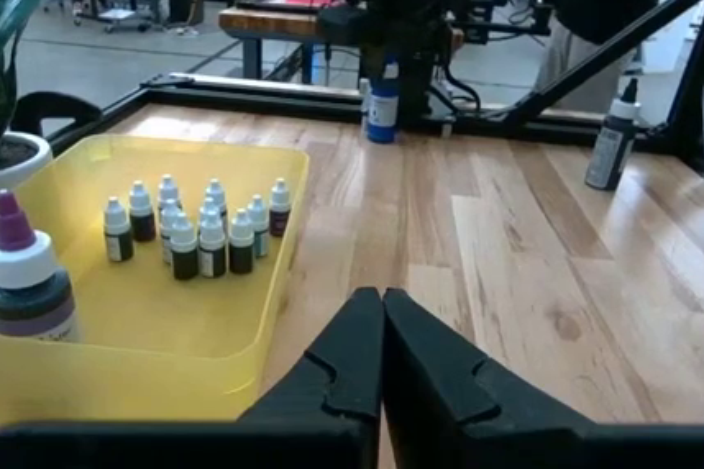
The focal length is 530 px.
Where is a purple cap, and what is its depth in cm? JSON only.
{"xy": [15, 235], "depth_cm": 22.2}
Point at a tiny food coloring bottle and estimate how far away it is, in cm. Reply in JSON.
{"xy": [117, 225], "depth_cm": 38.3}
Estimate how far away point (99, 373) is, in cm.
22.3
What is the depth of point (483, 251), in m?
0.442
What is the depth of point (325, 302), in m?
0.365
